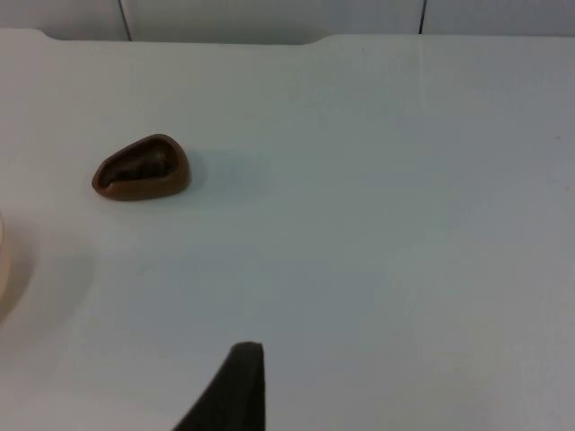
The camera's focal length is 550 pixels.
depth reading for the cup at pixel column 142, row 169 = 53.4 cm.
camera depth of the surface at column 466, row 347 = 42.4 cm.
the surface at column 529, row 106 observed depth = 61.9 cm.
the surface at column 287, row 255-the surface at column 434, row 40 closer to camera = The surface at column 287, row 255.
